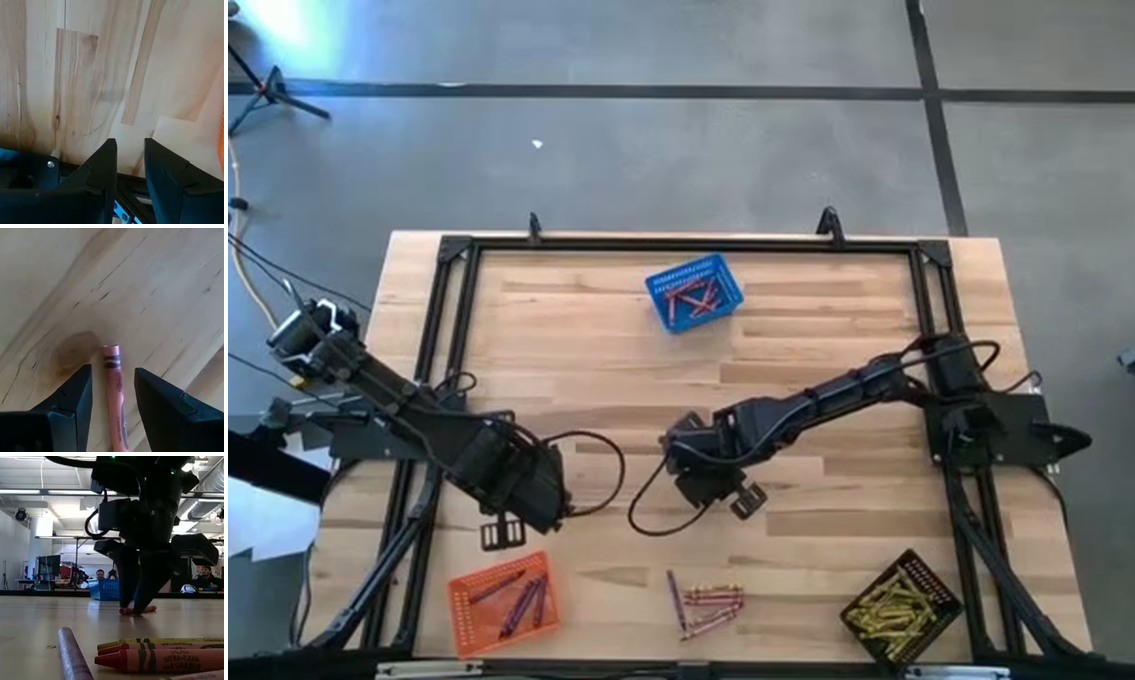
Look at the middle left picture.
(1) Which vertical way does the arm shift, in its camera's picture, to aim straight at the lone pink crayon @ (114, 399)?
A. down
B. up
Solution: A
